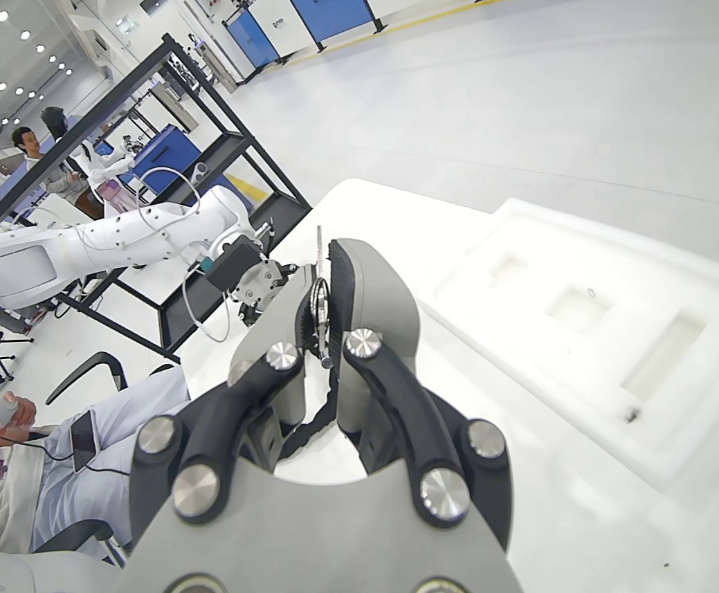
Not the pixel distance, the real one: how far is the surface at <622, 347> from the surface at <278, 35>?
667.6 cm
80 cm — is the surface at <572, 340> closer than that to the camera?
yes
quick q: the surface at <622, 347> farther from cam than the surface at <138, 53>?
no
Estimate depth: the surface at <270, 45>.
521.0 cm
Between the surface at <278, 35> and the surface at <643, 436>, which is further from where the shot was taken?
the surface at <278, 35>
